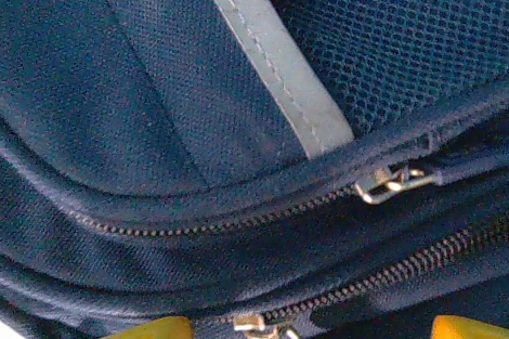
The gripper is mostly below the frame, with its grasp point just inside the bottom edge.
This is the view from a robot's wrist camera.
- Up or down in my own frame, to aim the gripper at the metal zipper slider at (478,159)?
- up
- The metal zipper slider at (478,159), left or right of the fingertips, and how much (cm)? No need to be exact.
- 4 cm right
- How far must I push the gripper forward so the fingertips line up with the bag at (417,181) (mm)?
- 12 mm
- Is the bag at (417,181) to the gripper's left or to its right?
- right
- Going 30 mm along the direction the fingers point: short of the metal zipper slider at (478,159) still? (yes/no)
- no
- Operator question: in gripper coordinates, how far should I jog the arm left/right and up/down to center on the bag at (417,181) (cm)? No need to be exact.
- 2 cm right / 3 cm up
